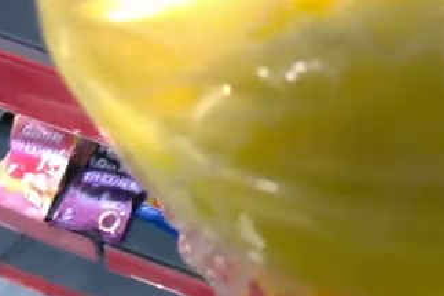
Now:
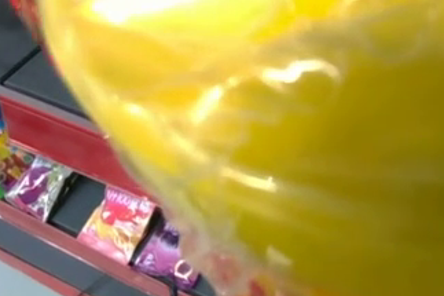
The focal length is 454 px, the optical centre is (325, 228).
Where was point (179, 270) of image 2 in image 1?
[103, 223]
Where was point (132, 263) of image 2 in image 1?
[49, 219]
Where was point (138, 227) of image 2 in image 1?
[52, 180]
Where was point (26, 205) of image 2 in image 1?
out of view
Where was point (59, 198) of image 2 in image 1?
out of view
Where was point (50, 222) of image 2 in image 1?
out of view
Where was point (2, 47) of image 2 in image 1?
out of view
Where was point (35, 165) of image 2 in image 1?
out of view
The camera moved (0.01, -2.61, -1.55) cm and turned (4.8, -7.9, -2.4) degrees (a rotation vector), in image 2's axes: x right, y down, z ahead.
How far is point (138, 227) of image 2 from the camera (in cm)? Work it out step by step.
Same point in image 1: (52, 180)
Lens distortion: small
Corrected for the turn = (52, 180) rotated by (-4.8, 7.9, 2.4) degrees = (134, 211)
Parallax in y = 211 − 227 = -16 px
Pixels from centre = 211 − 228 = -17 px
Depth = (focal length × move down − pixels from centre × move ahead) / parallax = (454 × (-2.61) − (-17) × (-1.55)) / (-16) = (-1184.94 − 26.35) / (-16) = -1211.29 / (-16) = 75.7 cm
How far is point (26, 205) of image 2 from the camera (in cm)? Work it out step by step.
Same point in image 1: out of view, so can't triangulate
Estimated depth ≈ 78.3 cm
